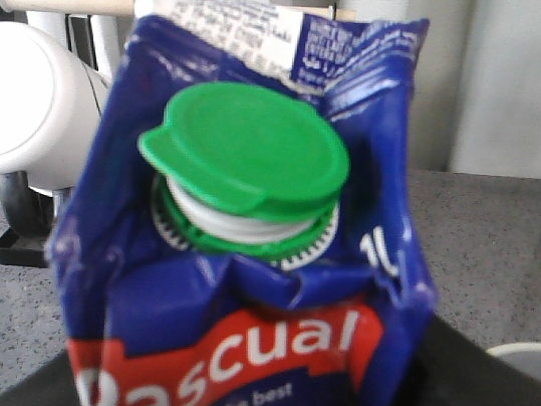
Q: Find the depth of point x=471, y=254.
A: 40.0 centimeters
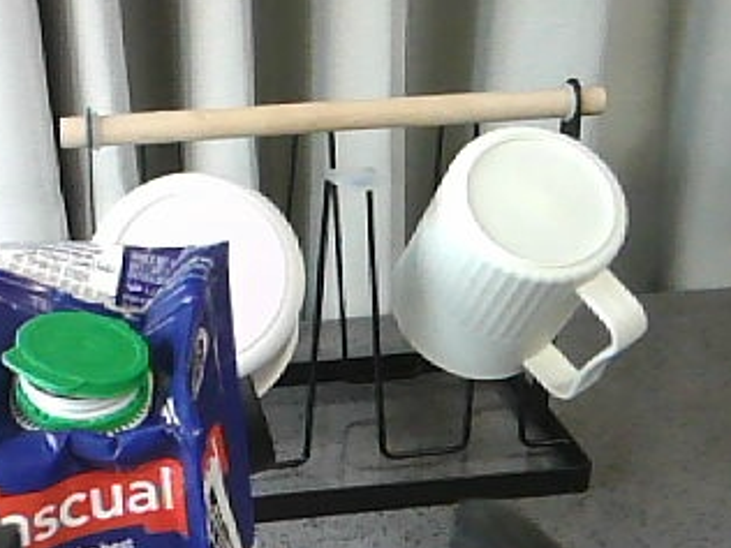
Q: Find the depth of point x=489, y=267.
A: 45.4 centimeters
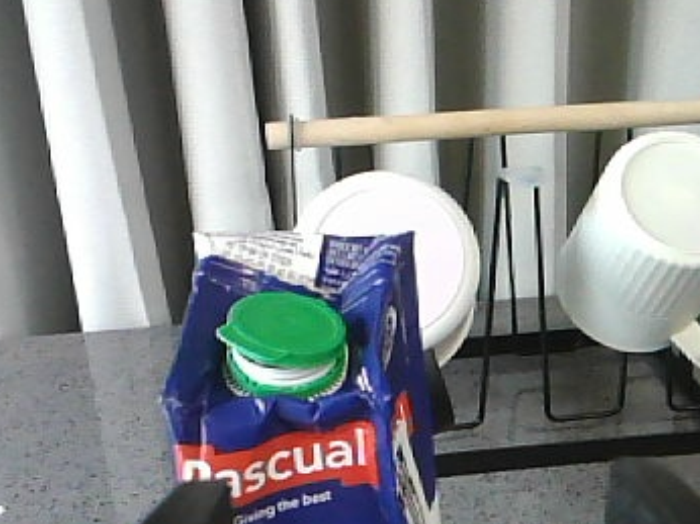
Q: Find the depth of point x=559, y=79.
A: 63.3 centimeters
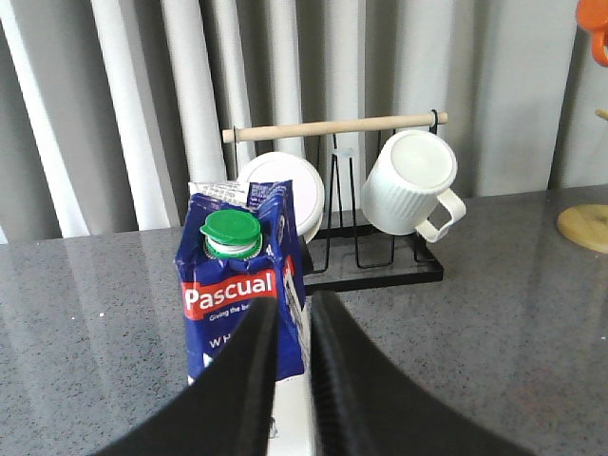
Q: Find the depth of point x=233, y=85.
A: 59.1 centimeters
